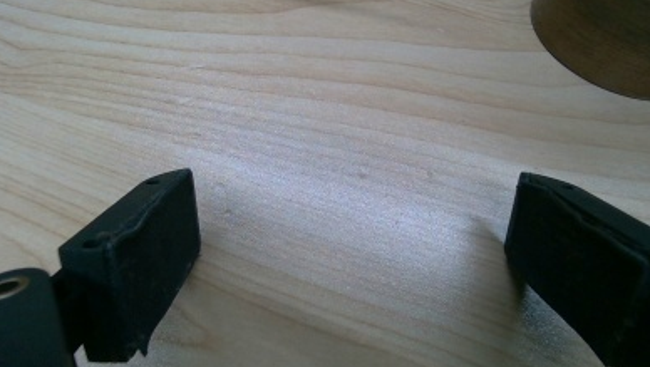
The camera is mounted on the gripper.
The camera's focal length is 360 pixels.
Operator: distance camera pixel (345, 22)
Robot: 13.8 cm.
Operator: distance camera pixel (230, 309)
Robot: 9.3 cm.
Operator: distance camera pixel (195, 273)
Robot: 9.6 cm.
Operator: distance camera pixel (345, 143)
Robot: 11.4 cm.
Operator: distance camera pixel (216, 307)
Robot: 9.3 cm.
Operator: distance camera pixel (225, 252)
Robot: 9.9 cm.
Operator: Depth to pixel (201, 153), please.
Robot: 11.2 cm.
Operator: Distance of pixel (225, 252) relative to pixel (230, 309)?
Robot: 1.5 cm.
